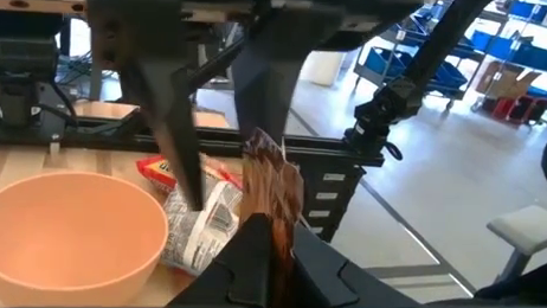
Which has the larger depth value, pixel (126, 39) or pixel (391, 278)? pixel (391, 278)
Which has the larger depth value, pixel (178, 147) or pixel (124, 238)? pixel (124, 238)
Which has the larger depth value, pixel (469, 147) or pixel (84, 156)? pixel (469, 147)
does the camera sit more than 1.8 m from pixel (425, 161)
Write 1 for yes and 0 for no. 1
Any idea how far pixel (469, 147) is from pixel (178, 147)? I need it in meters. 4.577
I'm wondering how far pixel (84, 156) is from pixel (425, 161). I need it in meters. 3.381
